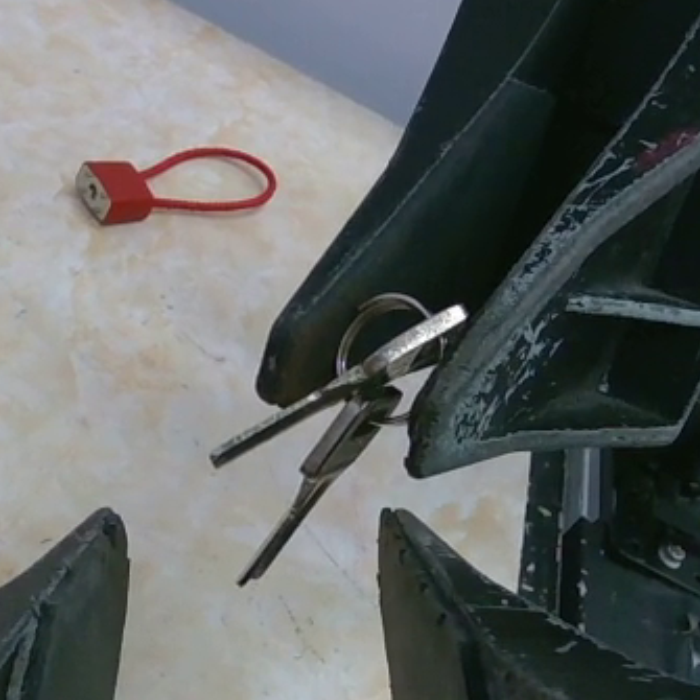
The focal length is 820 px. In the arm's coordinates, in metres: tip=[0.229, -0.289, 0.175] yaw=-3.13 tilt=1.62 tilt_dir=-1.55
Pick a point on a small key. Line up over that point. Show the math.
Small key: pixel (356, 425)
Going straight down, the gripper lands at: (254, 530)
Error right in the picture ≈ 0.004 m
Error up in the picture ≈ -0.005 m, ignoring height (the point only appears above the landing spot because of the viewpoint)
Picture right, in the arm's axes = (cos(yaw), sin(yaw)) = (cos(-3.13), sin(-3.13)) = (-1.000, -0.012)
Picture up, in the arm's axes = (-sin(yaw), cos(yaw)) = (0.012, -1.000)
Move = error right × picture right + error up × picture up = 0.004 × (-1.000, -0.012) + (-0.005) × (0.012, -1.000) = (-0.004, 0.005) m
Target = tip + move = (0.229, -0.289) + (-0.004, 0.005) = (0.225, -0.284) m
Length of the move = √((-0.004)² + 0.005²) = 0.006 m
Lined up already (within 0.02 m)? 0.006 < 0.02, so yes
